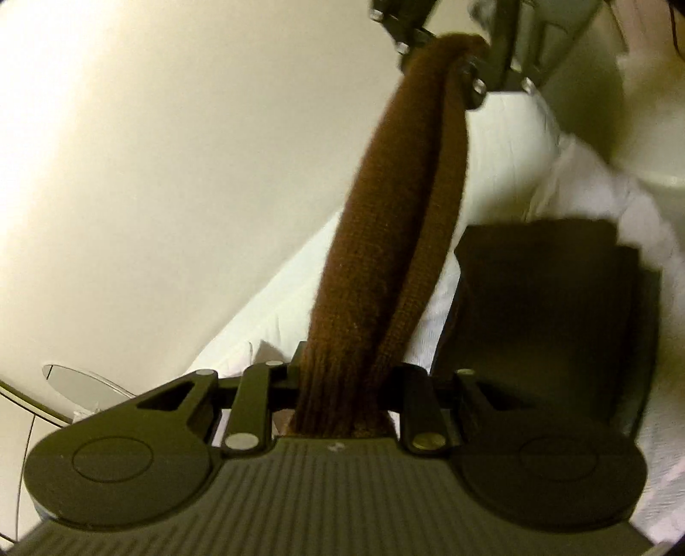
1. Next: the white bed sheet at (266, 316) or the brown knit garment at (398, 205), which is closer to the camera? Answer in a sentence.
Between the white bed sheet at (266, 316) and the brown knit garment at (398, 205), the lens is nearest to the brown knit garment.
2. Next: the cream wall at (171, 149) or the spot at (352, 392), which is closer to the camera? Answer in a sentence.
Between the cream wall at (171, 149) and the spot at (352, 392), the lens is nearest to the spot at (352, 392).
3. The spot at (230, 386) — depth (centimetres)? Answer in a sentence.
The spot at (230, 386) appears at a camera distance of 9.1 centimetres.
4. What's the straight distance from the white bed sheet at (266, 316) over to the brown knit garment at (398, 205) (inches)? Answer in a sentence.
A string stretched from the white bed sheet at (266, 316) to the brown knit garment at (398, 205) would measure 24.8 inches.
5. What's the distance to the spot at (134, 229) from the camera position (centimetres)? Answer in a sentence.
From the lens, the spot at (134, 229) is about 67.3 centimetres away.
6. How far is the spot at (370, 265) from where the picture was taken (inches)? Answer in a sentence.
Seen from the camera, the spot at (370, 265) lies at a depth of 3.8 inches.
